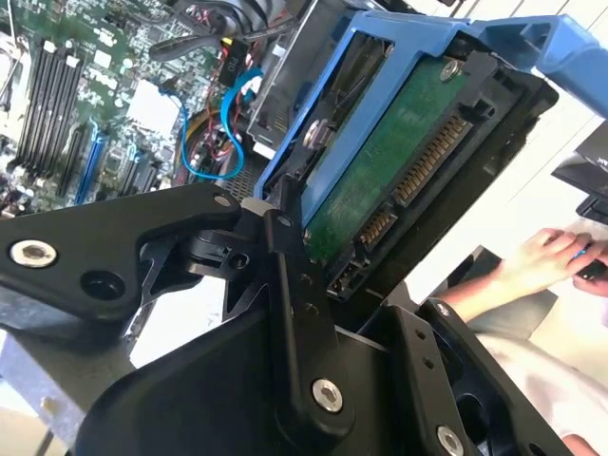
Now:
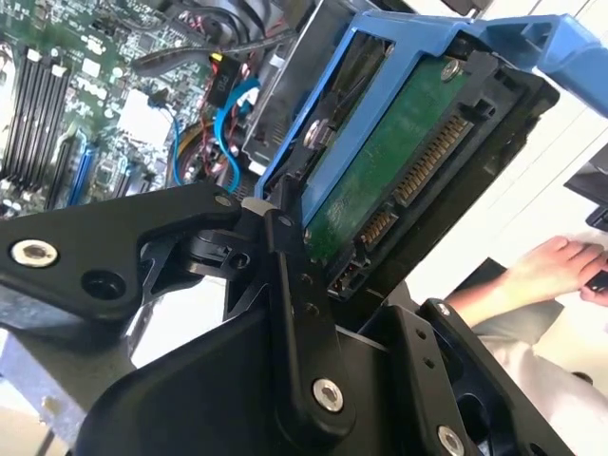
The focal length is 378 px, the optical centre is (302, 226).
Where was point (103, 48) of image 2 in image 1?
[114, 41]
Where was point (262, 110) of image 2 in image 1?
[264, 99]
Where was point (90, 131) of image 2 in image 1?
[101, 120]
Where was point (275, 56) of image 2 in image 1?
[277, 46]
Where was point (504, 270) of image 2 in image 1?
[499, 261]
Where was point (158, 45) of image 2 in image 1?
[166, 37]
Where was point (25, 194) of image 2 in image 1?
[38, 180]
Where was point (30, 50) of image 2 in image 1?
[47, 42]
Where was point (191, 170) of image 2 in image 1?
[196, 157]
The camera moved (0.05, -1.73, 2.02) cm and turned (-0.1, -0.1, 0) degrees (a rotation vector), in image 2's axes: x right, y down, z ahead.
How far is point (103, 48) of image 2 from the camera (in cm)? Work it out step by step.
Match in image 1: (114, 41)
Lens distortion: small
Without the rotation = (114, 41) rotated by (0.1, 0.1, 0) degrees = (115, 40)
Shift in x = 115 - 103 = 12 px
Pixels from centre = 115 - 302 = -187 px
Depth = (focal length × move right - pixels from centre × move ahead) / shift = (378 × 0.05 - (-187) × 2.02) / 12 = (18.9 - (-377.74)) / 12 = 396.64 / 12 = 33.1 cm
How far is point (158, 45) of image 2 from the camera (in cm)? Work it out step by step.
Match in image 1: (166, 37)
Lens distortion: small
Without the rotation = (166, 37) rotated by (0.1, 0.1, 0) degrees = (167, 36)
Shift in x = 167 - 158 = 9 px, too small to triangulate
Depth by eye ≈ 33.3 cm
